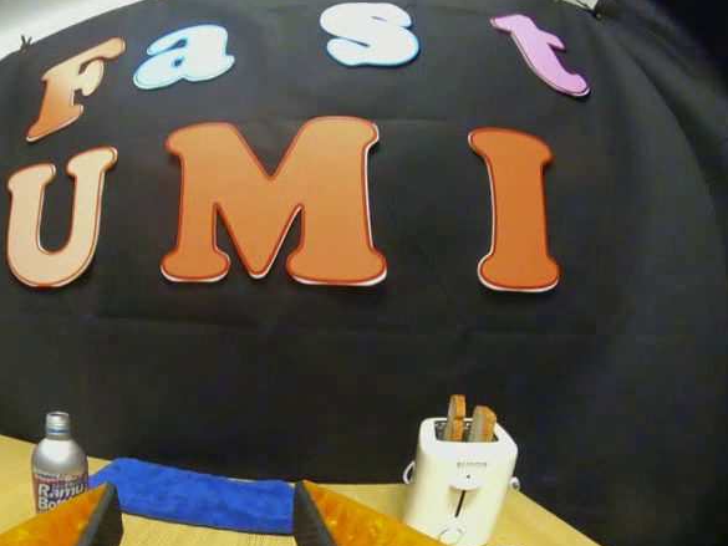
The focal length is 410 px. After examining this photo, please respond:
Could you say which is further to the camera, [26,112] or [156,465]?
[26,112]

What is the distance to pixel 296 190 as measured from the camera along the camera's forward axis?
0.640 m

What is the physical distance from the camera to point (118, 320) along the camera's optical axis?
0.603 metres

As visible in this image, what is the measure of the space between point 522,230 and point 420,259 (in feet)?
0.610

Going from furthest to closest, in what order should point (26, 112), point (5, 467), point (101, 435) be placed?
point (26, 112)
point (101, 435)
point (5, 467)

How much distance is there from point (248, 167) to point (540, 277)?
0.528m

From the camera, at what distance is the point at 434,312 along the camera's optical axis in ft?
2.021

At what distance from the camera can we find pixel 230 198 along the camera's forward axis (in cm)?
63.9

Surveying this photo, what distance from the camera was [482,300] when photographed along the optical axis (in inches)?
24.24

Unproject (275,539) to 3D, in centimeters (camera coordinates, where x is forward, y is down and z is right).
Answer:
(39.3, 37.7, -7.5)

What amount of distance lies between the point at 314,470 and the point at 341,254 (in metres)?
0.402

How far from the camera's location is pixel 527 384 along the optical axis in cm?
60.2

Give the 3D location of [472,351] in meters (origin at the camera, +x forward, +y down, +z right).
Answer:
(0.611, 0.130, 0.179)

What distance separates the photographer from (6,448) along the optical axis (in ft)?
1.545

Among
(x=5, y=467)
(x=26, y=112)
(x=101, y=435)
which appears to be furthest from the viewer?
(x=26, y=112)

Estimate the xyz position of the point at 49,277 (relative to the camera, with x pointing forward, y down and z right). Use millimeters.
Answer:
(588, -3, -591)

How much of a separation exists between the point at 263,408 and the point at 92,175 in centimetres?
60.7

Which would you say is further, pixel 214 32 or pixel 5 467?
pixel 214 32

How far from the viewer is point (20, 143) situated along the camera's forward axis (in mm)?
677

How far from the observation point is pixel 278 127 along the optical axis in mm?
669

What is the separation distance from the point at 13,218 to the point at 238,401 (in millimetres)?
675

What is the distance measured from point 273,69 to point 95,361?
0.751m
